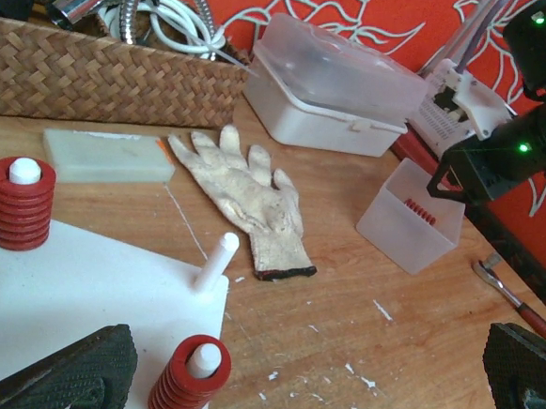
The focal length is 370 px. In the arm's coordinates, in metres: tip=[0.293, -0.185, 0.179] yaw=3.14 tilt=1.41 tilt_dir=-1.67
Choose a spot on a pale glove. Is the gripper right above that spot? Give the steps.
Pale glove: pixel (265, 211)
Spot straight below the gripper: below the picture
Offset right in the picture ≈ 0.028 m
Offset up in the picture ≈ 0.247 m
Picture right, in the arm's axes = (cos(yaw), sin(yaw)) = (cos(3.14), sin(3.14)) = (-1.000, 0.002)
Picture up, in the arm's axes = (-sin(yaw), cos(yaw)) = (-0.002, -1.000)
Move = offset right × picture right + offset up × picture up = 0.028 × (-1.000, 0.002) + 0.247 × (-0.002, -1.000) = (-0.028, -0.247) m
Goal = tip + move = (0.293, -0.185) + (-0.028, -0.247) = (0.265, -0.432) m
Length of the move = √((-0.028)² + (-0.247)²) = 0.249 m
Lined up (within 0.02 m)? 0.249 ≥ 0.02, so no
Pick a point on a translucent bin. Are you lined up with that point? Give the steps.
Translucent bin: pixel (413, 236)
Spot straight below the gripper: below the picture
Offset right in the picture ≈ 0.201 m
Offset up in the picture ≈ 0.273 m
Picture right, in the arm's axes = (cos(yaw), sin(yaw)) = (cos(3.14), sin(3.14)) = (-1.000, 0.002)
Picture up, in the arm's axes = (-sin(yaw), cos(yaw)) = (-0.002, -1.000)
Move = offset right × picture right + offset up × picture up = 0.201 × (-1.000, 0.002) + 0.273 × (-0.002, -1.000) = (-0.202, -0.273) m
Goal = tip + move = (0.293, -0.185) + (-0.202, -0.273) = (0.091, -0.458) m
Length of the move = √((-0.202)² + (-0.273)²) = 0.340 m
Lined up (within 0.02 m)? 0.340 ≥ 0.02, so no
